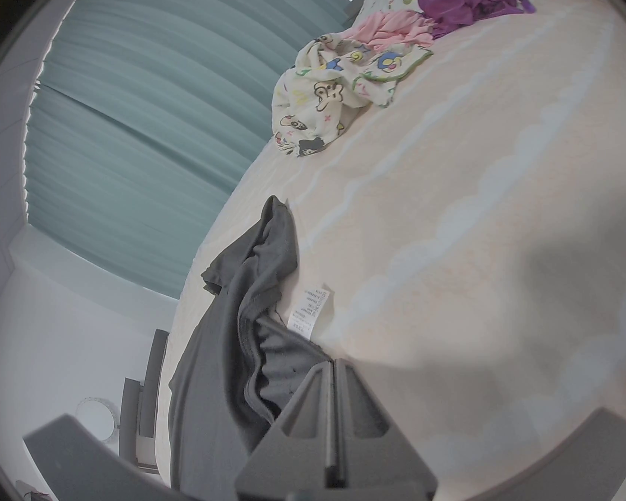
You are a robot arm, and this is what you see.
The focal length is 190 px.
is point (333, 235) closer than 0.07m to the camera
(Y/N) N.
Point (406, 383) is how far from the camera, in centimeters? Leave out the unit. 6.0
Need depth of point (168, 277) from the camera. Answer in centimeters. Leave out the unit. 197.7
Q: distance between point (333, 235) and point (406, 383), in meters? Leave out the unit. 0.101
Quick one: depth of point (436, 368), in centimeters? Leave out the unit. 5.5
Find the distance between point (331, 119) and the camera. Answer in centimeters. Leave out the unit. 20.0
